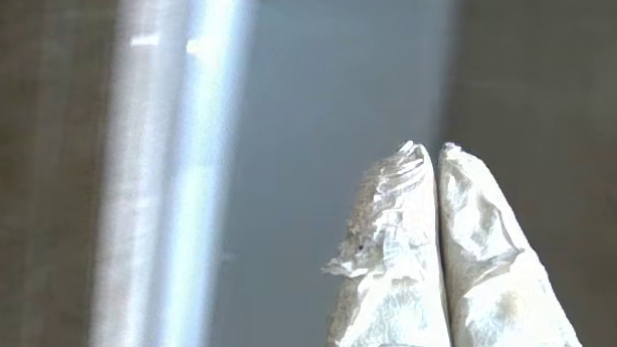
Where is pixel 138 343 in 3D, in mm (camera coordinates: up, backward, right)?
(-136, -526, -135)

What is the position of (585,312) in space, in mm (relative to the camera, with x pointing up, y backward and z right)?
(-243, -1079, 485)

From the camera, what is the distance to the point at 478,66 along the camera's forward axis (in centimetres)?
115.5

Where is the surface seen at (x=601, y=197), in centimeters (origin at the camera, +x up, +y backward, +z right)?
(-4.1, -106.9, 50.5)

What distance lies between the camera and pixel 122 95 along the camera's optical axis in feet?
1.640

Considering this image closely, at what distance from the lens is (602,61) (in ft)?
3.504

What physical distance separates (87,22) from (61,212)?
0.481 ft

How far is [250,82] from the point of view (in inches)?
23.10

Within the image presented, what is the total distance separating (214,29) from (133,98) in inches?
3.53

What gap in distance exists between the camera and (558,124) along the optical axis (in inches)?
43.27

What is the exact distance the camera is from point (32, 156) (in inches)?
21.08

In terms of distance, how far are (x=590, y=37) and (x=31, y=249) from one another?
0.932 meters

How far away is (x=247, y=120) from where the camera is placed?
1.890 ft

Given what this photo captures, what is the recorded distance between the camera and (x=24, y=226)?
1.768 feet

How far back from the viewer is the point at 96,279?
20.10 inches
